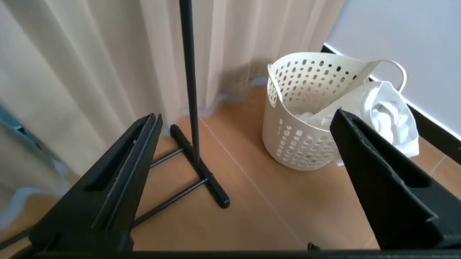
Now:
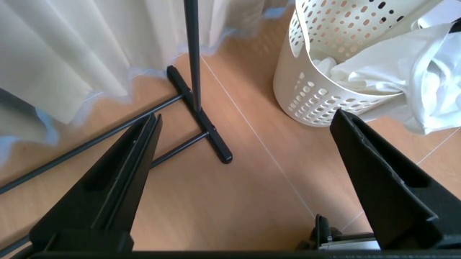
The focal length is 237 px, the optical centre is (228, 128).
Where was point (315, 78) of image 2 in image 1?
[291, 122]
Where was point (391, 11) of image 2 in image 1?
[347, 72]
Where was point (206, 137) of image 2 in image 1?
[205, 183]
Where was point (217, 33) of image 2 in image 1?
[212, 97]
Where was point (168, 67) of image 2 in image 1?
[172, 125]
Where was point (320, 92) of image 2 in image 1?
[297, 133]
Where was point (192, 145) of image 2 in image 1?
[192, 192]
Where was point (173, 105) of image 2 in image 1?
[175, 157]
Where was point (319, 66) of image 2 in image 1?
[300, 119]
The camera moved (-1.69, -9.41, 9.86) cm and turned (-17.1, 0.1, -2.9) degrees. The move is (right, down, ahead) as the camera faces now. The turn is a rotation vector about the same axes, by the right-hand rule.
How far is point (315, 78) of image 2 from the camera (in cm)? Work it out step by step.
Same point in image 1: (291, 122)
Lens distortion: small
Corrected for the turn = (291, 122) rotated by (17.1, -0.1, 2.9) degrees = (296, 52)
Shift in y = 52 - 78 = -26 px
Pixels from centre = 52 - 128 = -76 px
Depth = (focal length · move down - pixels from centre · move ahead) / shift = (237 · (-9.41) - (-76) · 9.86) / (-26) = (-2230.17 - (-749.36)) / (-26) = -1480.81 / (-26) = 57.0 cm
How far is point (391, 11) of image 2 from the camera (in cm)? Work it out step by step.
Same point in image 1: (347, 72)
Lens distortion: small
Corrected for the turn = (347, 72) rotated by (17.1, -0.1, 2.9) degrees = (366, -4)
Shift in x = 366 - 391 = -25 px
Pixels from centre = 366 - 228 = 138 px
Depth = (focal length · move right - pixels from centre · move ahead) / shift = (237 · (-1.69) - 138 · 9.86) / (-25) = (-400.53 - 1360.68) / (-25) = -1761.21 / (-25) = 70.4 cm
